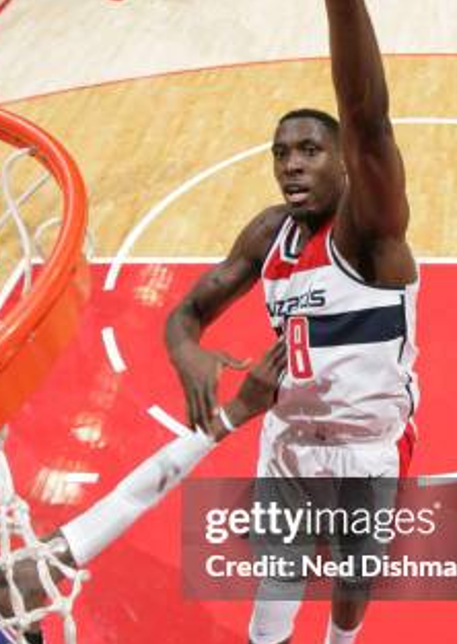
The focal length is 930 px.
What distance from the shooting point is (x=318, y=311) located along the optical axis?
8.25 feet

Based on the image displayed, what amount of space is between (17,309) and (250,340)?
2.78 m

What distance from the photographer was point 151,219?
224 inches

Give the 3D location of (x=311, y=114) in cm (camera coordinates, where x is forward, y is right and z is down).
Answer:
(252, 23, -56)

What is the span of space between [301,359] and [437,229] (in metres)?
3.00

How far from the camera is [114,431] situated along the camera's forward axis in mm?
4276

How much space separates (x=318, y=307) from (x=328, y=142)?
44cm

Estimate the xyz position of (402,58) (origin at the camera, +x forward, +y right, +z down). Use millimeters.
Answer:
(7266, 1356, -2052)

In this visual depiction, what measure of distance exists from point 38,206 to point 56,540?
3660mm

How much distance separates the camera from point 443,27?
7740 mm

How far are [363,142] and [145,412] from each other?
2626 millimetres

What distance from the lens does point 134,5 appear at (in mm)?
8632

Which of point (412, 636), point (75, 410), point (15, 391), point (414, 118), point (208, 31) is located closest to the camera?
point (15, 391)

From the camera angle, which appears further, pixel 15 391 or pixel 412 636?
pixel 412 636

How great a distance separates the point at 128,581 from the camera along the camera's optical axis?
3.60 m

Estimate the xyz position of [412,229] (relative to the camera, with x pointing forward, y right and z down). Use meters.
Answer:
(5.36, 1.06, -0.53)

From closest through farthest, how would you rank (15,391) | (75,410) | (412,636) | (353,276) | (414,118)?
(15,391), (353,276), (412,636), (75,410), (414,118)

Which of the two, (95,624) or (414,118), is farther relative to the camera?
(414,118)

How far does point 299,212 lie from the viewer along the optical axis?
2.53m

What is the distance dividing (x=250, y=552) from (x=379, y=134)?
2.23 meters

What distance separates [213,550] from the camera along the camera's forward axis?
12.3 ft

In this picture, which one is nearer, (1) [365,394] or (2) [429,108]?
(1) [365,394]

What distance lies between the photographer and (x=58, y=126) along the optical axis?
269 inches
